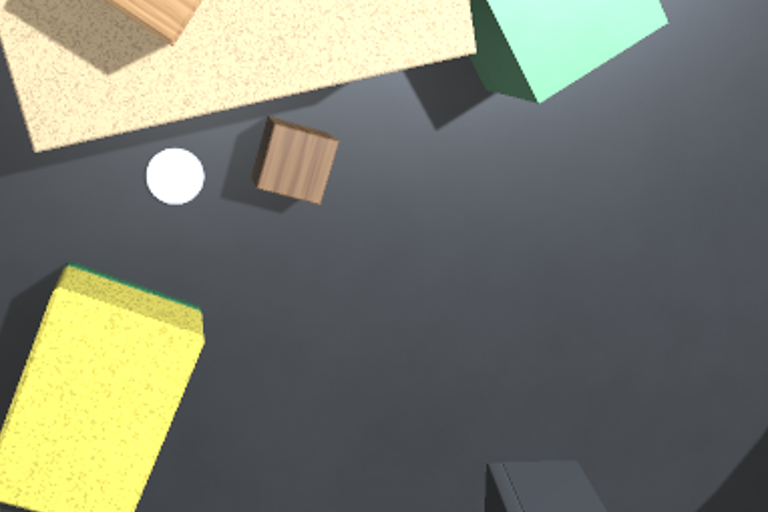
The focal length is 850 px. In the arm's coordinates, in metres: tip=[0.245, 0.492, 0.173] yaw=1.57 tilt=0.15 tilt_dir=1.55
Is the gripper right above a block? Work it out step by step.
Block: pixel (294, 159)
Going straight down, the gripper lands at: (196, 164)
Error right in the image: about 0.040 m
Error up in the image: about 0.005 m
Image right, in the arm's axes = (cos(yaw), sin(yaw)) = (cos(1.57), sin(1.57)) = (0.001, 1.000)
Image up, in the arm's axes = (-sin(yaw), cos(yaw)) = (-1.000, 0.001)
Move = error right * image right + error up * image up = 0.040 * (0.001, 1.000) + 0.005 * (-1.000, 0.001) = (-0.005, 0.040) m
New position = tip + move = (0.245, 0.492) + (-0.005, 0.040) = (0.240, 0.532) m
Distance to move = sqrt((-0.005)^2 + 0.040^2) = 0.040 m
Lined up (within 0.02 m)? 0.040 >= 0.02, so no
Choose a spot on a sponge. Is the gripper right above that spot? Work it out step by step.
Sponge: pixel (95, 398)
Going straight down, the gripper lands at: (196, 164)
Error right in the image: about -0.047 m
Error up in the image: about -0.088 m
Image right, in the arm's axes = (cos(yaw), sin(yaw)) = (cos(1.57), sin(1.57)) = (0.001, 1.000)
Image up, in the arm's axes = (-sin(yaw), cos(yaw)) = (-1.000, 0.001)
Move = error right * image right + error up * image up = -0.047 * (0.001, 1.000) + (-0.088) * (-1.000, 0.001) = (0.088, -0.047) m
New position = tip + move = (0.245, 0.492) + (0.088, -0.047) = (0.333, 0.445) m
Distance to move = sqrt(0.088^2 + (-0.047)^2) = 0.100 m
Lined up (within 0.02 m)? 0.100 >= 0.02, so no
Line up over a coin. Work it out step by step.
Coin: pixel (175, 175)
Going straight down, the gripper lands at: (196, 164)
Error right in the image: about -0.009 m
Error up in the image: about -0.004 m
Image right, in the arm's axes = (cos(yaw), sin(yaw)) = (cos(1.57), sin(1.57)) = (0.001, 1.000)
Image up, in the arm's axes = (-sin(yaw), cos(yaw)) = (-1.000, 0.001)
Move = error right * image right + error up * image up = -0.009 * (0.001, 1.000) + (-0.004) * (-1.000, 0.001) = (0.004, -0.009) m
New position = tip + move = (0.245, 0.492) + (0.004, -0.009) = (0.249, 0.483) m
Distance to move = sqrt(0.004^2 + (-0.009)^2) = 0.010 m
Lined up before the move (within 0.02 m)? 0.010 < 0.02, so yes
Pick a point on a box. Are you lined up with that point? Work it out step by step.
Box: pixel (254, 29)
Going straight down, the gripper lands at: (196, 164)
Error right in the image: about 0.020 m
Error up in the image: about 0.058 m
Image right, in the arm's axes = (cos(yaw), sin(yaw)) = (cos(1.57), sin(1.57)) = (0.001, 1.000)
Image up, in the arm's axes = (-sin(yaw), cos(yaw)) = (-1.000, 0.001)
Move = error right * image right + error up * image up = 0.020 * (0.001, 1.000) + 0.058 * (-1.000, 0.001) = (-0.058, 0.020) m
New position = tip + move = (0.245, 0.492) + (-0.058, 0.020) = (0.187, 0.512) m
Distance to move = sqrt((-0.058)^2 + 0.020^2) = 0.061 m
Lined up (within 0.02 m)? 0.061 >= 0.02, so no
